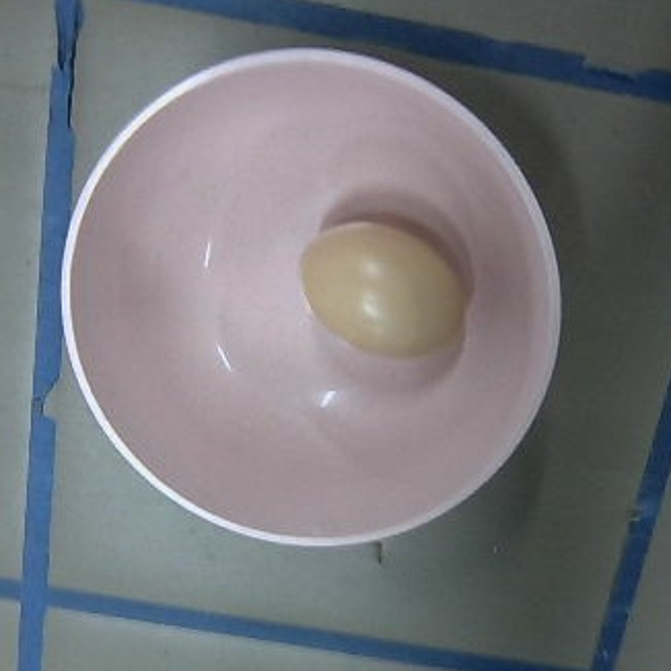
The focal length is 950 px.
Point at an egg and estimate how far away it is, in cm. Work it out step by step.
Location: (383, 291)
Edges: (301, 274), (466, 305)
Apparent span = √((466 - 301)² + (305 - 274)²) = 168 px
Real span ≈ 5.7 cm
Depth = focal length · real span / apparent span = 950 · 5.7 / 168 = 32.2 cm
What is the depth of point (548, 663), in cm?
40.6
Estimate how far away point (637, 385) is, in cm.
36.5
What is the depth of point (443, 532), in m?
0.39
